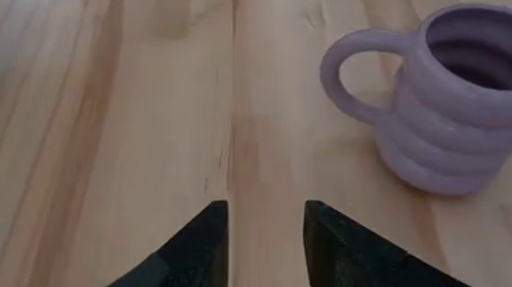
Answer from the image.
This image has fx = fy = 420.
- the handle @ 366,41 forward separation from the jaw tips along the tool axis: 0.174m
- fingertip-to-pale purple ribbed mug @ 449,137 distance: 0.189m
- TCP correction for the handle @ 366,41: right: 0.071m and up: 0.030m
